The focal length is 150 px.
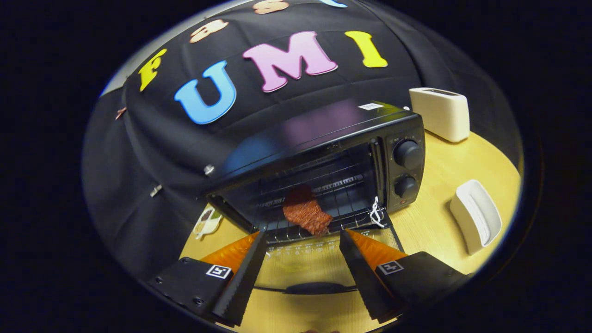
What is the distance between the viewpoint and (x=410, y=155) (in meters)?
0.135

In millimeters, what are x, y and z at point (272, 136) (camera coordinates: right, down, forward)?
(-49, -75, 260)

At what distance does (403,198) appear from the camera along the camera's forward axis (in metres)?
0.185

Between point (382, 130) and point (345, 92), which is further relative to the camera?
point (345, 92)

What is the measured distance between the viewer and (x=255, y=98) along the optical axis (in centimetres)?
55.7

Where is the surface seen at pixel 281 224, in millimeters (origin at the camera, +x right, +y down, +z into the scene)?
(-36, 116, 283)

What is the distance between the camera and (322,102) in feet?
1.940

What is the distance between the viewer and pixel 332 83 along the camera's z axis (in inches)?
21.44

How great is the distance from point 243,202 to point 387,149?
0.233m

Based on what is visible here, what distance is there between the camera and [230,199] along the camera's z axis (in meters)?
0.213

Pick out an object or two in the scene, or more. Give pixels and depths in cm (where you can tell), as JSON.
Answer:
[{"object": "white holder", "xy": [476, 216]}, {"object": "wire rack", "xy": [342, 203]}, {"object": "white divided dish", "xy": [206, 222], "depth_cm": 43.0}, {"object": "toaster oven", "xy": [323, 153], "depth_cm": 14.9}, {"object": "dark door handle", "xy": [316, 288]}, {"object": "desk", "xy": [430, 222]}]

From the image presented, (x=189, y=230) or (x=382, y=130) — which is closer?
(x=382, y=130)

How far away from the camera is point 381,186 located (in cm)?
18.2

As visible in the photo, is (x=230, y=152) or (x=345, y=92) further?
(x=230, y=152)

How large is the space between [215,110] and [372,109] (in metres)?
0.645

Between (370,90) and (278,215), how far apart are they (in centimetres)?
71.6

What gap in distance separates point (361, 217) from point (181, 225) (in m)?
0.944

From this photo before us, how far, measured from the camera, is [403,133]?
0.430 ft
